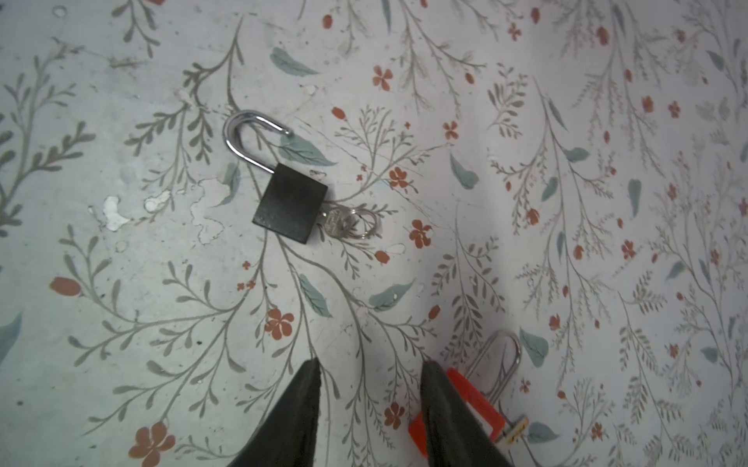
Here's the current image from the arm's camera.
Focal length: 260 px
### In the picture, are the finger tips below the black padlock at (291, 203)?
Yes

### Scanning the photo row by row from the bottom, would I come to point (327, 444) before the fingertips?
Yes

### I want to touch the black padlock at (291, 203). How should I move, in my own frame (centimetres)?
Left by 3.9 centimeters, up by 3.8 centimeters, forward by 6.2 centimeters

